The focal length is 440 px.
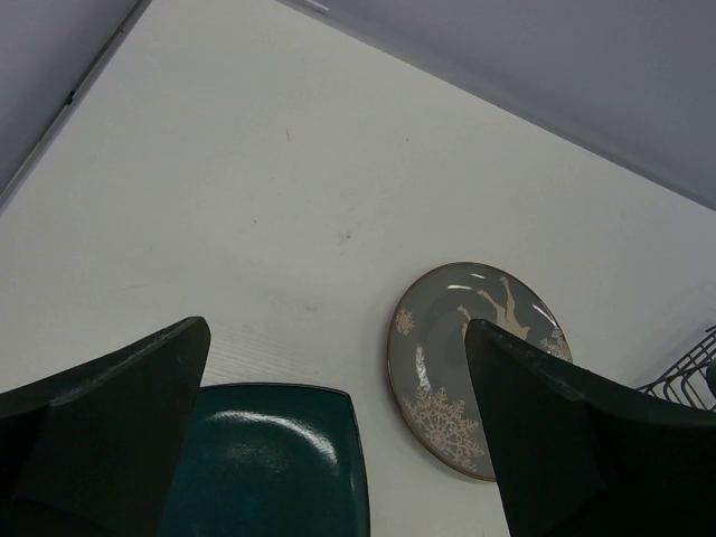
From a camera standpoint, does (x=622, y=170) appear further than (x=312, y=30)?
Yes

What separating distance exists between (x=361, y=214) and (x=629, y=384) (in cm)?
36.4

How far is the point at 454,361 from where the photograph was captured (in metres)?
0.434

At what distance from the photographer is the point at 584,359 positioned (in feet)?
1.613

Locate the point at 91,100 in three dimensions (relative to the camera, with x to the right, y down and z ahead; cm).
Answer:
(-25.7, -17.2, 42.4)

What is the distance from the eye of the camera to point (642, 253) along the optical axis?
0.592 meters

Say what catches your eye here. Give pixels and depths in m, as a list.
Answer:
- teal plate [263,442]: 0.338 m
- deer plate [443,364]: 0.429 m

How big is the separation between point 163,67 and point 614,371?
0.604m

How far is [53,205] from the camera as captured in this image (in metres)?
0.376

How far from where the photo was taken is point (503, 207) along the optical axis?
21.33 inches

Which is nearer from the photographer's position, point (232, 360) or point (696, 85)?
point (232, 360)

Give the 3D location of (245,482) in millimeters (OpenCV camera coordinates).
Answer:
(-81, 155, 326)

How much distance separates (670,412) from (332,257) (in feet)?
1.248

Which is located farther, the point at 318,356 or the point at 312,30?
the point at 312,30

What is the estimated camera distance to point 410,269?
465 mm

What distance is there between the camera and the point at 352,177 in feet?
1.595

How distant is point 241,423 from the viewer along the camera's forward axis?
1.109ft

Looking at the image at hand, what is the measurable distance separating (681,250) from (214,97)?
659 mm
